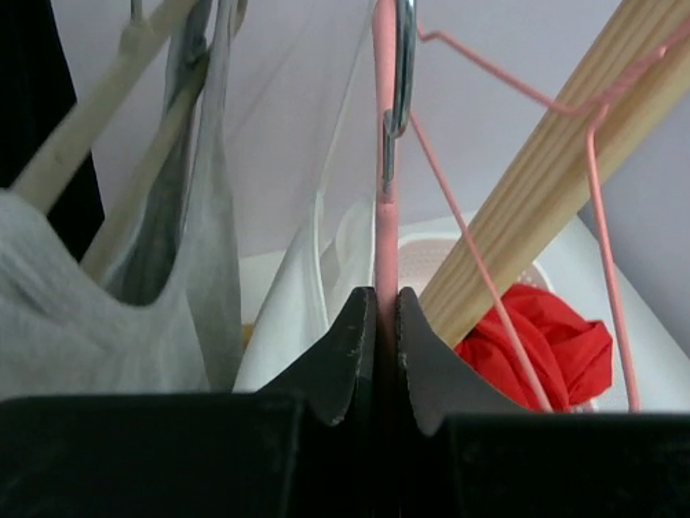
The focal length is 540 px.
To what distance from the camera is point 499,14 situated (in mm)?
536

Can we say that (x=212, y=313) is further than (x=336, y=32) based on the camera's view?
No

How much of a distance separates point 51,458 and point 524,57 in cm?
66.8

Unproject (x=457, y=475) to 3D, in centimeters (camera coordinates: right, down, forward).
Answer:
(0.7, 1.3, 3.3)

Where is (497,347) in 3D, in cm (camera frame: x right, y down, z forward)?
(17.6, 10.2, 61.5)

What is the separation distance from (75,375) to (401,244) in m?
0.55

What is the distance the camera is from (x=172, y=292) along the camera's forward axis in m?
0.24

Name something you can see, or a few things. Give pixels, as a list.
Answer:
- pink hanger [383,177]

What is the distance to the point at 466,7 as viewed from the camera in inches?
20.15

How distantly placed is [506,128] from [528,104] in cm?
4.4

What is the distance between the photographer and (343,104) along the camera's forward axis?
54.4 centimetres

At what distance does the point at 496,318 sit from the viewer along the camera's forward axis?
64.7 centimetres

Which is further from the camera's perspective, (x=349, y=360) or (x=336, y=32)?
(x=336, y=32)

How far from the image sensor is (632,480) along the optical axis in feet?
0.10

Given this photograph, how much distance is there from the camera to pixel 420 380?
3.30 inches

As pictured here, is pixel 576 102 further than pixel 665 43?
Yes

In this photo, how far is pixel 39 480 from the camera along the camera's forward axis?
0.03 m

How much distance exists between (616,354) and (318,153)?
0.54 meters
